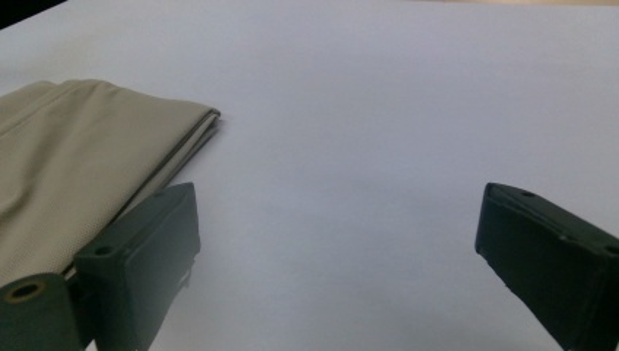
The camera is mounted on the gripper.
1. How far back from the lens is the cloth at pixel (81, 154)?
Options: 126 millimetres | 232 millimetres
232 millimetres
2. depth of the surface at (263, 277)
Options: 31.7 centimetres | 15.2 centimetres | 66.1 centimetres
15.2 centimetres
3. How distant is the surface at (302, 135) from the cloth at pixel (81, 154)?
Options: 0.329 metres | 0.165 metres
0.165 metres
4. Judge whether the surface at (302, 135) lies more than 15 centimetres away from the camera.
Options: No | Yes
Yes
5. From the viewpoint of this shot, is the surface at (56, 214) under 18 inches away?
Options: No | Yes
Yes
